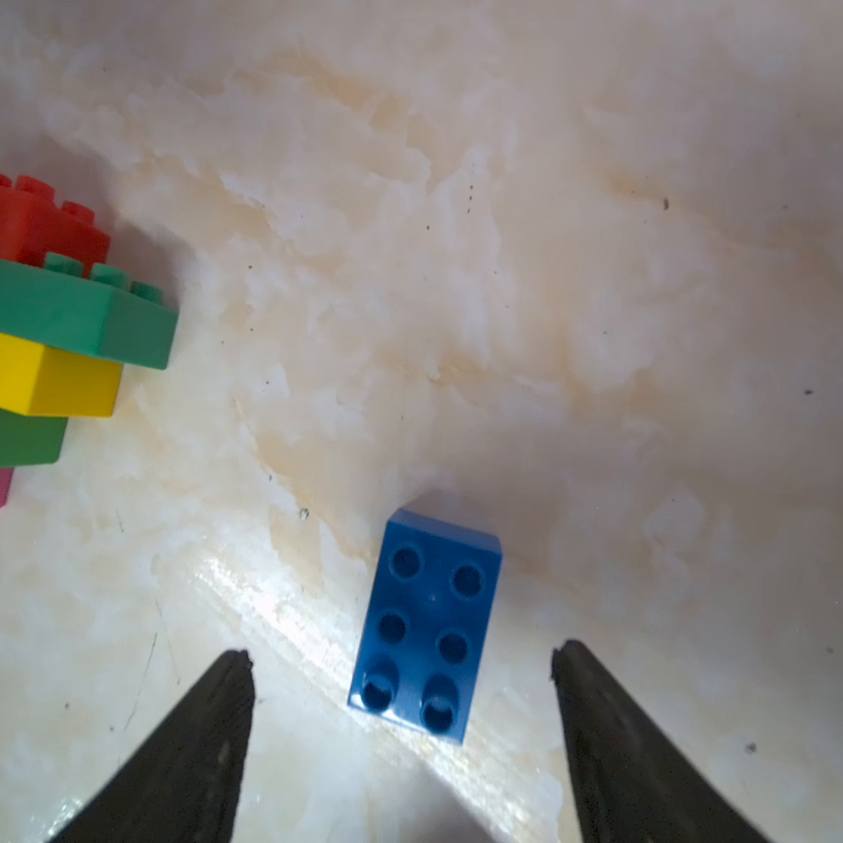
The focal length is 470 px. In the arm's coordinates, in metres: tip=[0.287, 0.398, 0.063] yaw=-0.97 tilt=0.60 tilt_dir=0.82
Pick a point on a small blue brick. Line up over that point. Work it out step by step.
Small blue brick: at (435, 581)
Going straight down, the gripper lands at: (424, 632)
Offset right in the image ≈ 0.003 m
Offset up in the image ≈ 0.012 m
Image right, in the arm's axes = (cos(yaw), sin(yaw)) = (cos(-0.97), sin(-0.97)) = (0.565, -0.825)
Image up, in the arm's axes = (-sin(yaw), cos(yaw)) = (0.825, 0.565)
Move = offset right × image right + offset up × image up = 0.003 × (0.565, -0.825) + 0.012 × (0.825, 0.565) = (0.012, 0.004) m
Target = tip + move = (0.287, 0.398) + (0.012, 0.004) = (0.299, 0.402) m
Distance to move = √(0.012² + 0.004²) = 0.013 m
Lined up before moving (within 0.02 m)? 0.013 < 0.02, so yes
